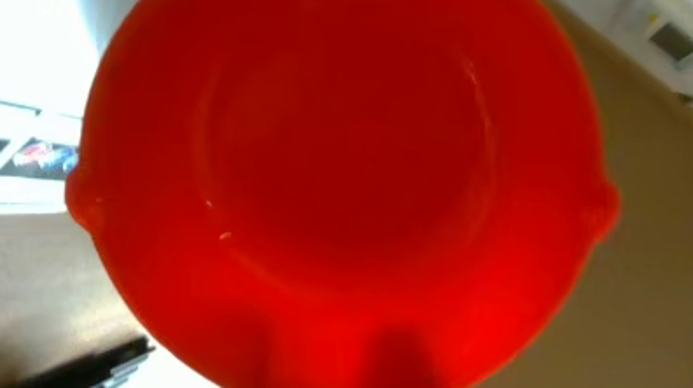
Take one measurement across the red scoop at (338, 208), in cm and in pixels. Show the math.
Actual size ≈ 7.2 cm
Opposite edges: (154, 335), (569, 49)
Size in pixels = √((569 - 154)² + (335 - 49)²) = 504 px
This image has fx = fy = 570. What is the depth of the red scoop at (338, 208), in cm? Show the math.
Depth = focal length × actual size / size in pixels = 570 × 7.2 / 504 = 8.1 cm
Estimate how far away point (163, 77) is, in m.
0.082
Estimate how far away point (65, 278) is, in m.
0.386
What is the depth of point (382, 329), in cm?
8.7
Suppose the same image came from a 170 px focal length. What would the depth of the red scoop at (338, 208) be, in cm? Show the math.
Depth = focal length × actual size / size in pixels = 170 × 7.2 / 504 = 2.4 cm
